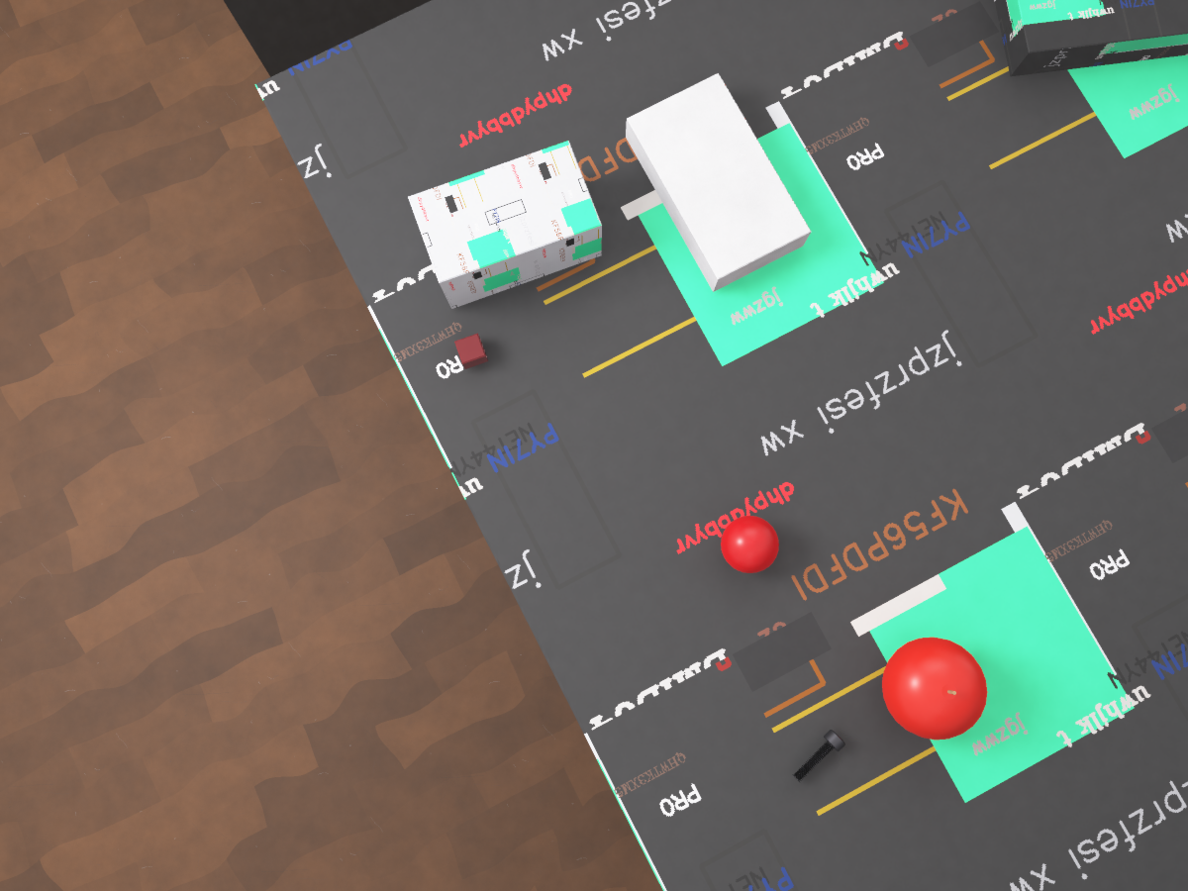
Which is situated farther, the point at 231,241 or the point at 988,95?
the point at 231,241

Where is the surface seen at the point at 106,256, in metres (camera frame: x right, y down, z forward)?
(-0.702, -0.272, 1.479)

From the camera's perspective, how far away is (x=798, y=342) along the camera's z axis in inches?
31.98

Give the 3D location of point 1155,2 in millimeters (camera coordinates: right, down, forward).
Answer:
(446, -352, 815)

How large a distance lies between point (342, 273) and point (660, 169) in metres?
0.793

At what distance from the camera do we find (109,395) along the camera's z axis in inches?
57.00

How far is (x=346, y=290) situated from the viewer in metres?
1.471

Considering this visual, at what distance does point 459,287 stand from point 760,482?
0.901ft

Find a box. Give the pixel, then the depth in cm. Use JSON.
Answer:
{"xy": [508, 224], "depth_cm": 75.6}

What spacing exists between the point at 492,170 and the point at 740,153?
194 millimetres

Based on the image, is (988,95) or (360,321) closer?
(988,95)

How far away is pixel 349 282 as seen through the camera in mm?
1472

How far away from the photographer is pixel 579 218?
75.7cm

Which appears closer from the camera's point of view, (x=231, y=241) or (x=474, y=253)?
(x=474, y=253)

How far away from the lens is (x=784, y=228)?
792mm

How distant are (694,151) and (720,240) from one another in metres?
0.074

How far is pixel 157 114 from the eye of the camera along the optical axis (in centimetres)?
151.3

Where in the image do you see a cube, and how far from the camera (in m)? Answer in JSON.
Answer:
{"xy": [471, 350], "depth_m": 0.792}

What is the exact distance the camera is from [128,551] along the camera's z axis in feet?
4.638
